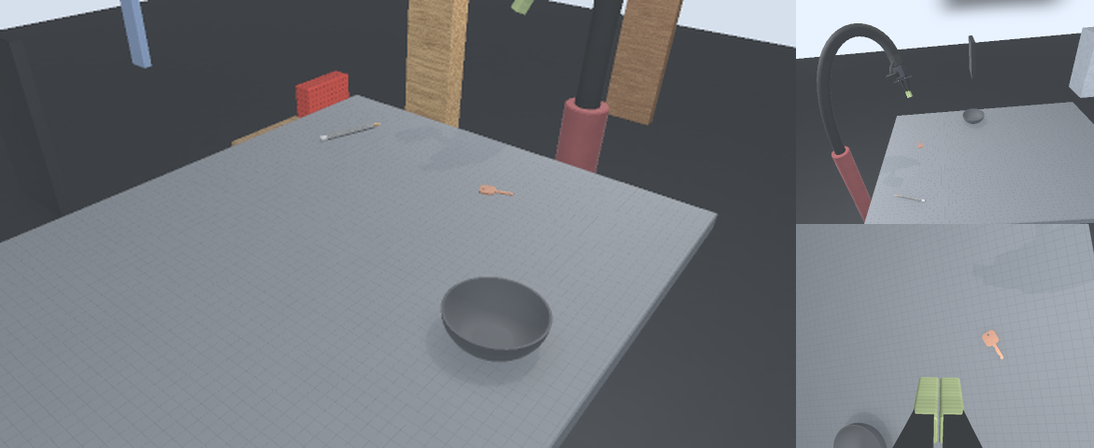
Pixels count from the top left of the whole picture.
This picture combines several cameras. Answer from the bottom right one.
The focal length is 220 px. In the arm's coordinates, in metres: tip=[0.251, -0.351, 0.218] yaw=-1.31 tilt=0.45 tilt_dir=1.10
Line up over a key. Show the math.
Key: pixel (992, 341)
Where the gripper would land: (994, 344)
Offset right in the picture ~ -0.005 m
Offset up in the picture ~ 0.005 m
Picture right, in the arm's axes = (cos(yaw), sin(yaw)) = (cos(-1.31), sin(-1.31)) = (0.258, -0.966)
Picture up, in the arm's axes = (-sin(yaw), cos(yaw)) = (0.966, 0.258)
Move = offset right * picture right + offset up * picture up = -0.005 * (0.258, -0.966) + 0.005 * (0.966, 0.258) = (0.004, 0.006) m
Target = tip + move = (0.251, -0.351) + (0.004, 0.006) = (0.255, -0.345) m
Distance to move = sqrt(0.004**2 + 0.006**2) = 0.007 m
Lined up before moving (within 0.02 m)? 0.007 < 0.02, so yes
